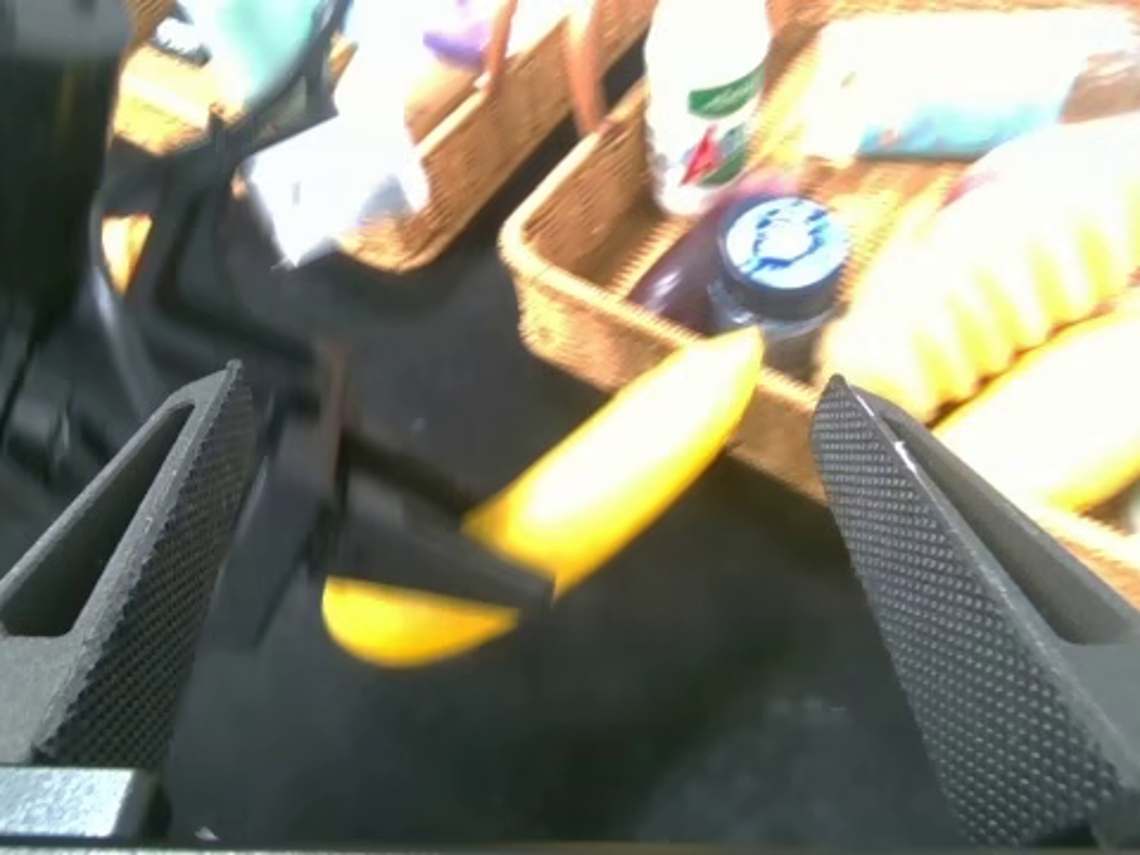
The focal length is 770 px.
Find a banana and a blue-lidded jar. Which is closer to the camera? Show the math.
Banana: at (561, 521), depth ≈ 23.4 cm
Blue-lidded jar: at (782, 245), depth ≈ 29.6 cm
Comparison: 23.4 < 29.6
Closer: banana
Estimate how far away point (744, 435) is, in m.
0.341
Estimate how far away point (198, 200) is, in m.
0.196
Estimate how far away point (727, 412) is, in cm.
23.8
